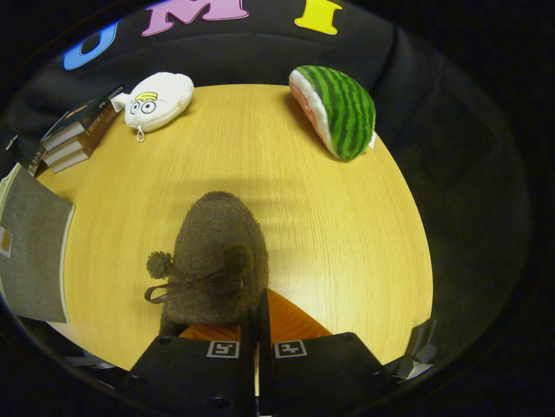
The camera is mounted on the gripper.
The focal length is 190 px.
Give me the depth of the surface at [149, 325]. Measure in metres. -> I'd estimate 0.152m.
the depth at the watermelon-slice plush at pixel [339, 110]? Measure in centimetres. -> Estimated at 24.9cm.
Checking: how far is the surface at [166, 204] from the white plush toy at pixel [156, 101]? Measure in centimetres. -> That's roughly 24.8cm.
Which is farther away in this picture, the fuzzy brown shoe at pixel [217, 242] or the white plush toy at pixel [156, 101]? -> My answer is the white plush toy.
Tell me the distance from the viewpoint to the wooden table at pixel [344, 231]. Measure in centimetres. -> 24.8cm or so.
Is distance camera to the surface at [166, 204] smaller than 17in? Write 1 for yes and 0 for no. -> 1
